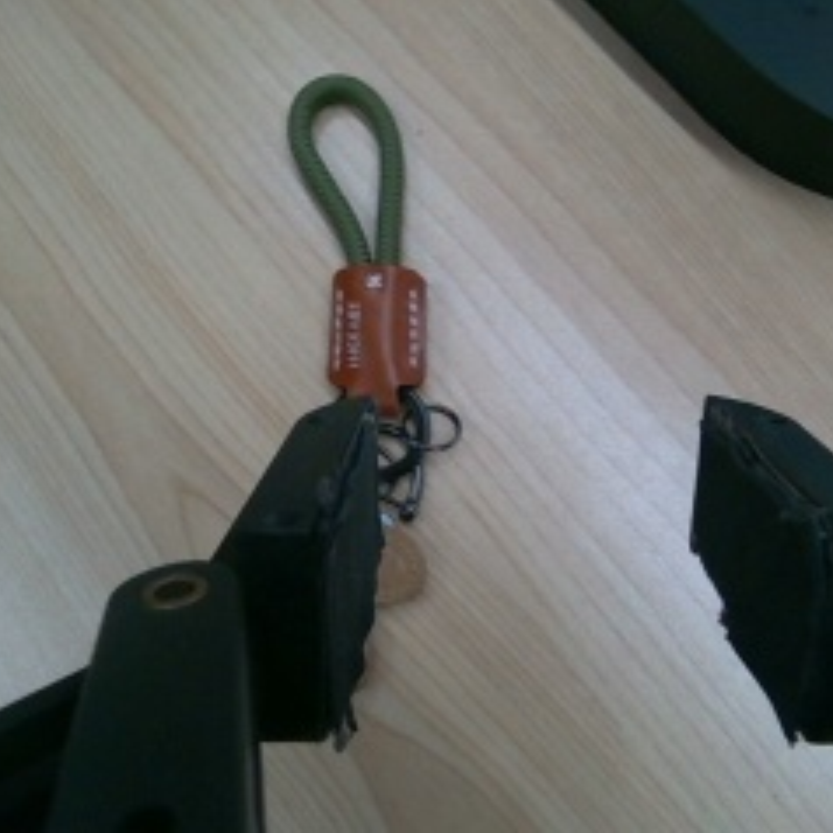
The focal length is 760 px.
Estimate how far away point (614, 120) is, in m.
0.23
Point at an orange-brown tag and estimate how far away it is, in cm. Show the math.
Position in the image: (376, 365)
Edges: (330, 341), (425, 341)
Span in pixels = 425 - 330 = 95 px
Physical span: about 2.5 cm
Distance = focal length * physical span / span in pixels = 760 * 2.5 / 95 = 20.0 cm
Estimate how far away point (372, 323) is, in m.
0.20
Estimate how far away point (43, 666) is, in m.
0.19
